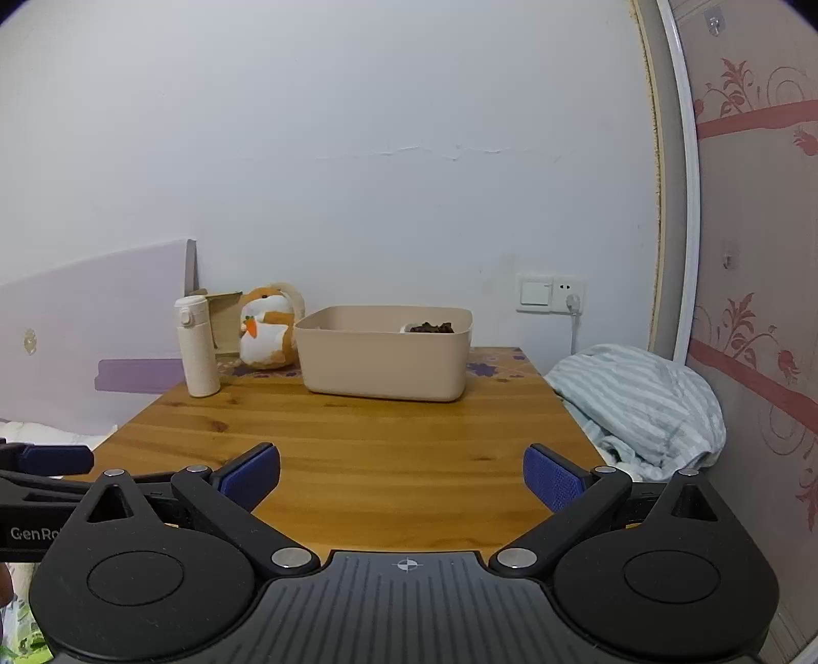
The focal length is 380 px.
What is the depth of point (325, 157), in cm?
78.1
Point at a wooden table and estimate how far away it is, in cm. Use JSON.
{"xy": [358, 440], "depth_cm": 51.5}
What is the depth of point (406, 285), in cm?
87.4
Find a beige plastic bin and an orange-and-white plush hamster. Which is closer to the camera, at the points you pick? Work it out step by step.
Beige plastic bin: at (386, 353), depth ≈ 58.8 cm
Orange-and-white plush hamster: at (269, 330), depth ≈ 72.4 cm
Comparison: 58.8 < 72.4
Closer: beige plastic bin
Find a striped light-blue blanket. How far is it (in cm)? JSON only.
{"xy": [644, 404], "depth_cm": 53.8}
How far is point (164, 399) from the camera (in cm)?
62.9
